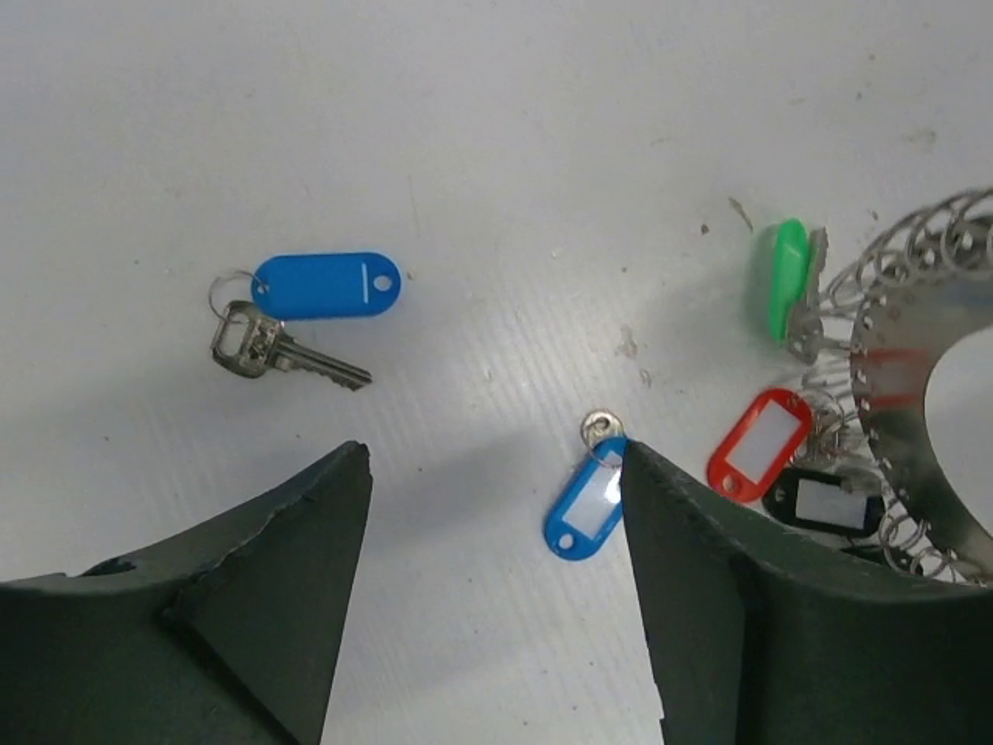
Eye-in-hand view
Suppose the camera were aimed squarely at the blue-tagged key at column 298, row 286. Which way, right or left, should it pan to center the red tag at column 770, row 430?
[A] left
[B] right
[B]
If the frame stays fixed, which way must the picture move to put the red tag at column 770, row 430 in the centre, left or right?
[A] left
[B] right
[A]
